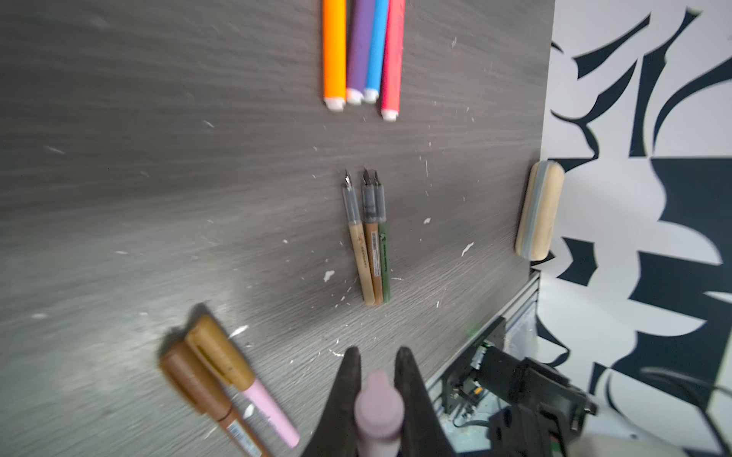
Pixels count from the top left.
[request] How distant is the point at (612,265) from the point at (119,292), in m? Just the number.
[reply] 0.739
[request] Estimate how far from the lens the point at (536,295) is. (in m) Just the number.
[reply] 0.637
[request] How far is the point at (536,295) away from the point at (158,115), in m? Just the number.
[reply] 0.755
